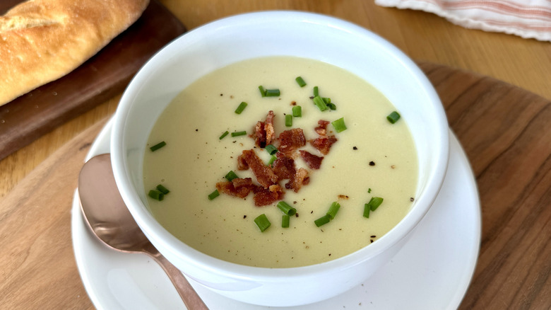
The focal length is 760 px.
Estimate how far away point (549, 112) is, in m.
0.395
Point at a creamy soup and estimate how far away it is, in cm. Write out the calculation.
Position in the image: (334, 180)
Edges: (145, 163), (417, 165)
Size in pixels = sqrt((417 - 145)**2 + (165 - 163)**2) = 272 px
Physical size ~ 12.2 cm
Distance = focal length * physical size / size in pixels = 760 * 12.2 / 272 = 34.1 cm
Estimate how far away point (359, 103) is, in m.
0.369
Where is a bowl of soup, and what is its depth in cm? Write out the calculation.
Position in the image: (280, 156)
Edges: (114, 158), (447, 150)
Size in pixels = sqrt((447 - 114)**2 + (158 - 150)**2) = 333 px
Physical size ~ 15.0 cm
Distance = focal length * physical size / size in pixels = 760 * 15.0 / 333 = 34.2 cm
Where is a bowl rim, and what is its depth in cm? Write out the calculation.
Position in the image: (261, 271)
Edges: (116, 178), (447, 146)
Size in pixels = sqrt((447 - 116)**2 + (178 - 146)**2) = 333 px
Physical size ~ 13.0 cm
Distance = focal length * physical size / size in pixels = 760 * 13.0 / 333 = 29.7 cm
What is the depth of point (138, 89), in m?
0.339
